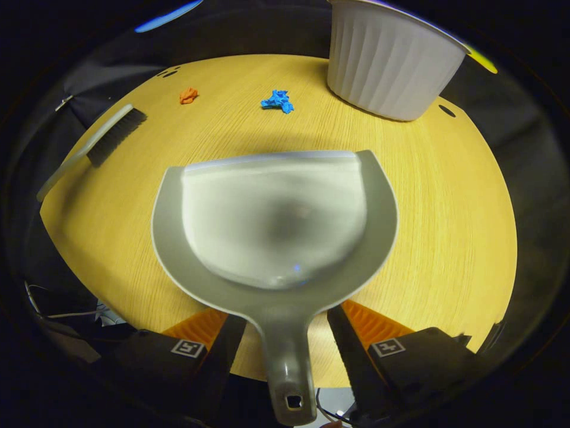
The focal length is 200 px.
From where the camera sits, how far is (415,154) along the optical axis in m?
0.210

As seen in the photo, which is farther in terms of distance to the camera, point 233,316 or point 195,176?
point 195,176

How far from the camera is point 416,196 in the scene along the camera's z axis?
7.30 inches

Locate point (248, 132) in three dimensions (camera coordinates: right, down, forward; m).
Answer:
(-0.048, -0.123, 0.227)

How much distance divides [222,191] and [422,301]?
0.245 metres

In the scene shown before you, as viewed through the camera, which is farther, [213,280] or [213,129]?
[213,129]

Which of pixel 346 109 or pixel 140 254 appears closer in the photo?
pixel 140 254

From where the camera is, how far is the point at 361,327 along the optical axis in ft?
0.299

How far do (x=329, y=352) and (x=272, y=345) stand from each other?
80mm

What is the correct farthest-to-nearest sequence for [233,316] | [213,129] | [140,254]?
[213,129]
[140,254]
[233,316]

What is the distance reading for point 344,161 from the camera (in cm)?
17.8

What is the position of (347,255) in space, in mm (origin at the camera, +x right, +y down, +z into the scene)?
(54, 41, 156)

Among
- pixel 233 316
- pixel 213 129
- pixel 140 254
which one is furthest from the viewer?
pixel 213 129

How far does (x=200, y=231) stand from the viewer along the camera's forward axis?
170 millimetres

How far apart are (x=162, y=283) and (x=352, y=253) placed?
0.633 ft

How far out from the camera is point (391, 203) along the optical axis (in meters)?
0.147

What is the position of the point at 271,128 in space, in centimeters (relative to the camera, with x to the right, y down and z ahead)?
(-1.9, -12.8, 22.9)

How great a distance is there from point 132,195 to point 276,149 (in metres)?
0.208

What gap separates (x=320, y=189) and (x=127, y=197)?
25.4 centimetres

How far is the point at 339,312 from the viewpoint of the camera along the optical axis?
0.114 meters

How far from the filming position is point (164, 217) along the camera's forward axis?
5.96 inches

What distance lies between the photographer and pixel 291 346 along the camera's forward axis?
0.091 m

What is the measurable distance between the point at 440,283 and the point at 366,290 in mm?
97
